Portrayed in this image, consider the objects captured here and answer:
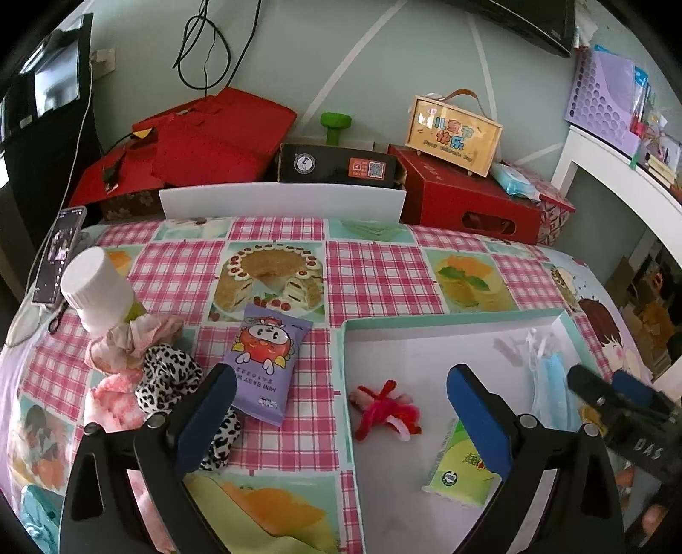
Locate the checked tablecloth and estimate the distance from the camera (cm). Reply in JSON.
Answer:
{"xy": [375, 272], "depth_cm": 29.0}

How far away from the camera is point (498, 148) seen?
572mm

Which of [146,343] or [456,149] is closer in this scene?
[146,343]

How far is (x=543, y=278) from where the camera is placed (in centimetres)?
32.9

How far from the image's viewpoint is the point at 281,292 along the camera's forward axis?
256 millimetres

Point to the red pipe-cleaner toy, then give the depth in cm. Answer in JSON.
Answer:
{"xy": [385, 411], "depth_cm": 16.0}

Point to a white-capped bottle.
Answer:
(99, 293)

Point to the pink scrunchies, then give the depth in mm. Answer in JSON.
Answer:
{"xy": [127, 341], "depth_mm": 139}

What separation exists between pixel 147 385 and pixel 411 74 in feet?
2.398

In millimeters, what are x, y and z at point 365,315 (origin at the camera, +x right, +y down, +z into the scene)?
(24, 21, 248)

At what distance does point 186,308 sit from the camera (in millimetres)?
230

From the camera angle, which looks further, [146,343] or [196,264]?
[196,264]

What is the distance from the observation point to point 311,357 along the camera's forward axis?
0.214 metres

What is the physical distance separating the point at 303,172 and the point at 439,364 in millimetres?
306

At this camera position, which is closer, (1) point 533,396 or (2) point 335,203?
(1) point 533,396

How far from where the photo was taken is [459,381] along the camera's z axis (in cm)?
9.5

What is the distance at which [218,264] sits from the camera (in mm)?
272

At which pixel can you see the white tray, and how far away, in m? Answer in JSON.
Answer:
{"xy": [426, 318], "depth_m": 0.217}

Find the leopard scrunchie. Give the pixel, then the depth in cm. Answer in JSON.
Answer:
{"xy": [170, 379], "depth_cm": 14.6}

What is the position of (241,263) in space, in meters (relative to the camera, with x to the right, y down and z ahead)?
(-0.109, -0.033, 0.276)

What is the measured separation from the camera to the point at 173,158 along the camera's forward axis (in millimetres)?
311

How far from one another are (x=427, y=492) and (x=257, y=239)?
31.2cm

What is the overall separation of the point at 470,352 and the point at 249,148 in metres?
0.378
